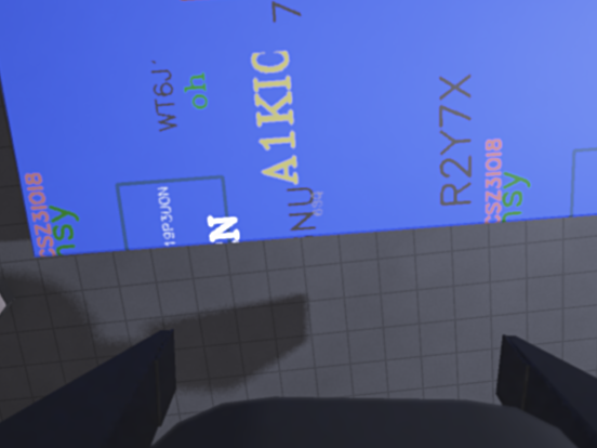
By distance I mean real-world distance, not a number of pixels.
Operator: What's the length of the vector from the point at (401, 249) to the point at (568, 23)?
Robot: Around 8.8 cm
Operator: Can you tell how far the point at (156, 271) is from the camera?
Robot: Around 19.9 cm
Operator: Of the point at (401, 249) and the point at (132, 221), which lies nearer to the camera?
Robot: The point at (132, 221)
